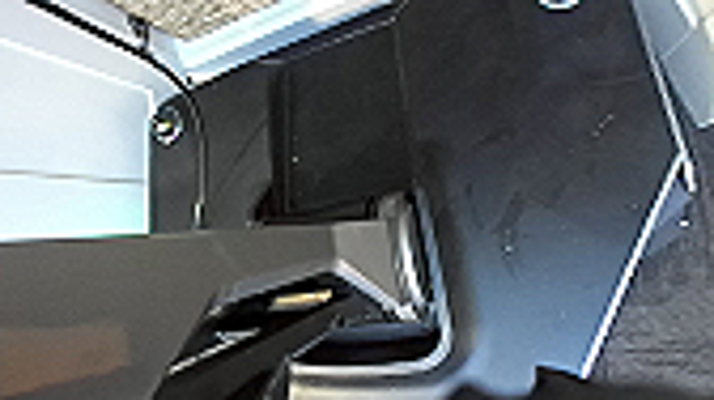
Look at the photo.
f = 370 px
- What's the depth of pixel 274,70 in this frame?
(A) 11.8 in
(B) 6.7 in
(C) 20.9 in
(D) 3.8 in
- C
- Check: pixel 465,304 nearer than 30 in to camera?
(A) No
(B) Yes
- B
- Out of pixel 329,95 and pixel 499,231, which one is the farther away?
(A) pixel 499,231
(B) pixel 329,95
- B
- Would you say pixel 240,78 sits under 30 in away from the camera?
(A) Yes
(B) No
- A
- From this vantage point, how far off is pixel 435,210?
(A) 15.5 in
(B) 22.1 in
- A
